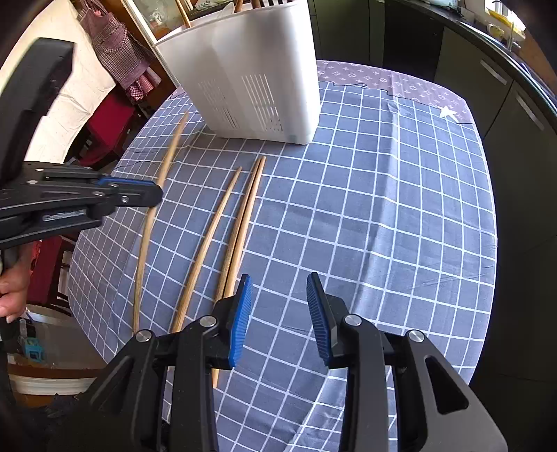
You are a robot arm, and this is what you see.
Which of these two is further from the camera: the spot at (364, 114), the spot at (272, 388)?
Depth comparison of the spot at (364, 114) and the spot at (272, 388): the farther is the spot at (364, 114).
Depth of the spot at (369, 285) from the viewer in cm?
The depth of the spot at (369, 285) is 16.1 cm.
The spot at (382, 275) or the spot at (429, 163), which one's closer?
Between the spot at (382, 275) and the spot at (429, 163), the nearer to the camera turns out to be the spot at (382, 275).
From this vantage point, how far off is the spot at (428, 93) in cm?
The spot at (428, 93) sits 22.4 cm from the camera.
